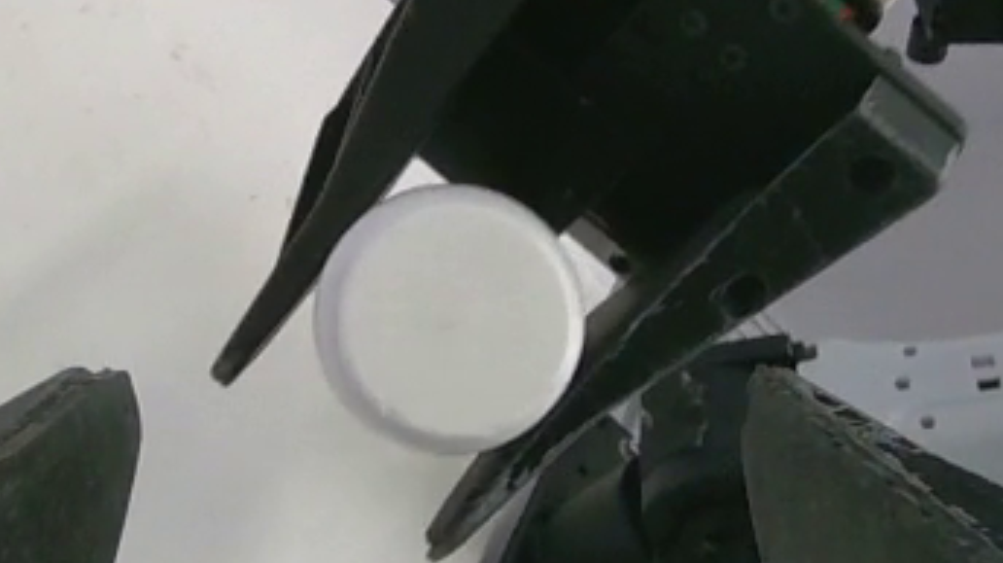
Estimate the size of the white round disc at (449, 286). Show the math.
True size: about 4.5 cm
Edge pixels: (449, 188), (449, 453)
Size in the image = 453 - 188 = 265 px
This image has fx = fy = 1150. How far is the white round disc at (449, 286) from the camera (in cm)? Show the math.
Distance from the camera = focal length * true size / size in the image = 1150 * 4.5 / 265 = 19.5 cm
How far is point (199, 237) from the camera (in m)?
0.499
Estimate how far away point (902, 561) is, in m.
0.096
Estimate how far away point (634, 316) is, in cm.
23.0
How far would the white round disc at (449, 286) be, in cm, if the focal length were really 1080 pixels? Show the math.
Distance from the camera = focal length * true size / size in the image = 1080 * 4.5 / 265 = 18.3 cm
